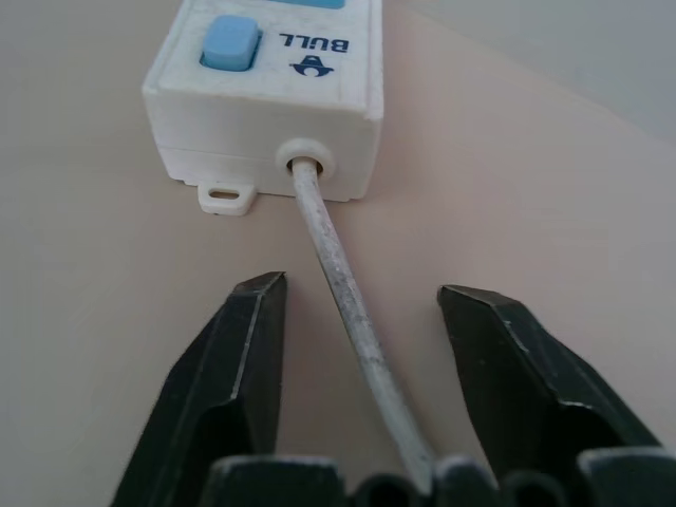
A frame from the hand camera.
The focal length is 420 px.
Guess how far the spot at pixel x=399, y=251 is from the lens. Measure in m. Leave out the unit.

0.125

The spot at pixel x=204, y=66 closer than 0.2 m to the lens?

Yes.

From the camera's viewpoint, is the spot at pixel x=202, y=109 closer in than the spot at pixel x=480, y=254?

Yes.

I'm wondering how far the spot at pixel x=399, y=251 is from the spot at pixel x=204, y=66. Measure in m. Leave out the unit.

0.074

